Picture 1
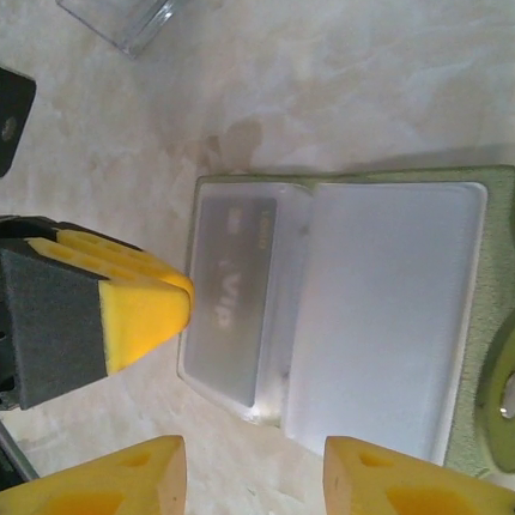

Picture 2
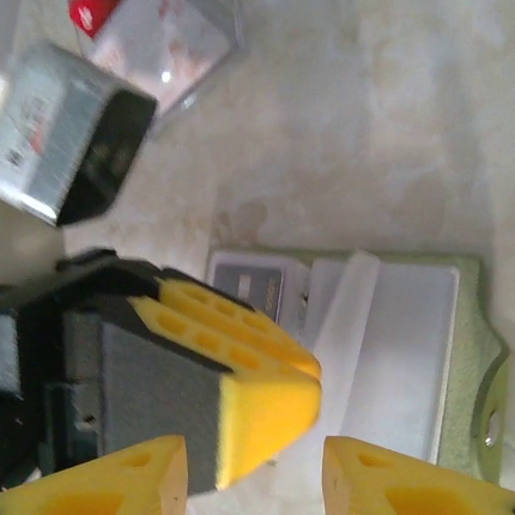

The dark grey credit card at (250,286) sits 148 millimetres from the gripper's fingertips.
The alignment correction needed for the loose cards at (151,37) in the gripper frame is 61 millimetres to the left and 82 millimetres up.
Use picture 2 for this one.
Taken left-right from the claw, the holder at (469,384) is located 78 millimetres to the right.
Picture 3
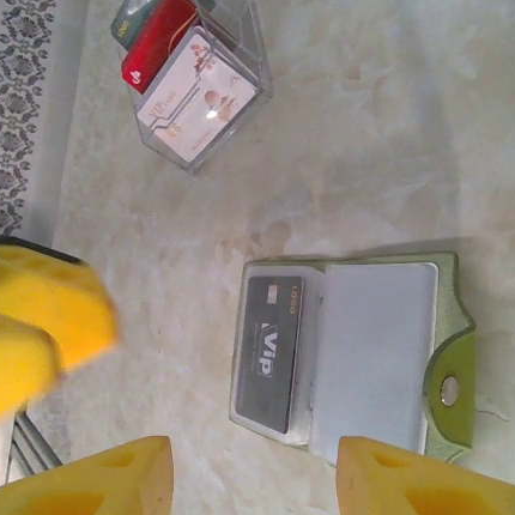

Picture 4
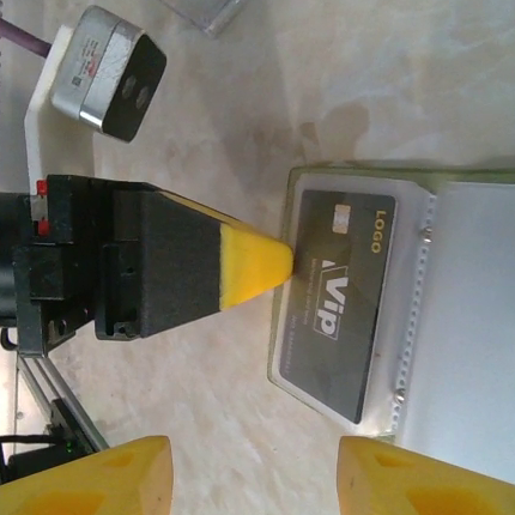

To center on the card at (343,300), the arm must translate right.
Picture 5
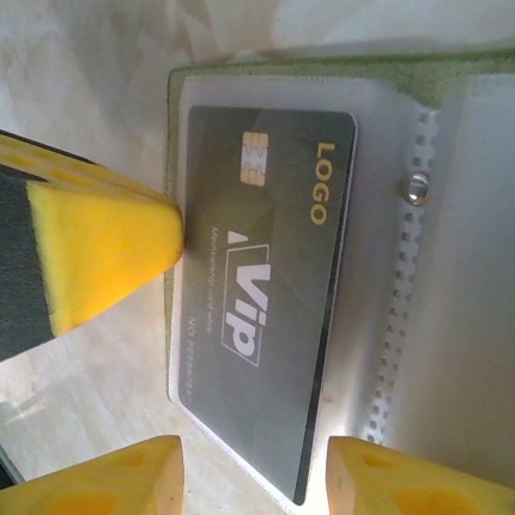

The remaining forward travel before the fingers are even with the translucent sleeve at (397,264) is 17 millimetres.
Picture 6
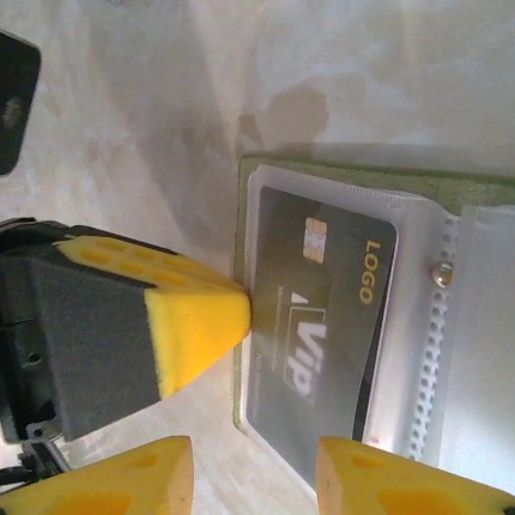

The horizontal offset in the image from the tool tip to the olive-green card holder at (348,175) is 26 millimetres to the right.
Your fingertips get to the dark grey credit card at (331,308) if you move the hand 21 millimetres to the right, 9 millimetres up and 45 millimetres forward.
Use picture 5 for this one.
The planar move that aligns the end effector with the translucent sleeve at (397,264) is 28 millimetres to the right and 35 millimetres up.
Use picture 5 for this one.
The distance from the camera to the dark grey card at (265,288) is 107 millimetres.
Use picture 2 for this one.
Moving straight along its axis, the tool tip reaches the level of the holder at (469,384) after 67 millimetres.
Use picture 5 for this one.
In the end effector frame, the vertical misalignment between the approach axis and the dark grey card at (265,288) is 25 millimetres up.
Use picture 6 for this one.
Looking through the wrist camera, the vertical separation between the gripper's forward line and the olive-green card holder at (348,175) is 42 millimetres up.
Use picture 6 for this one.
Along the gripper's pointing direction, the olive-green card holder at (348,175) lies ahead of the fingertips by 60 millimetres.
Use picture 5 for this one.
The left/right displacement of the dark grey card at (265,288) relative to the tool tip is 2 millimetres to the right.
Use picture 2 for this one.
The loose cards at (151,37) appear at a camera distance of 281 millimetres.
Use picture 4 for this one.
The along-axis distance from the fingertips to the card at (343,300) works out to 94 millimetres.
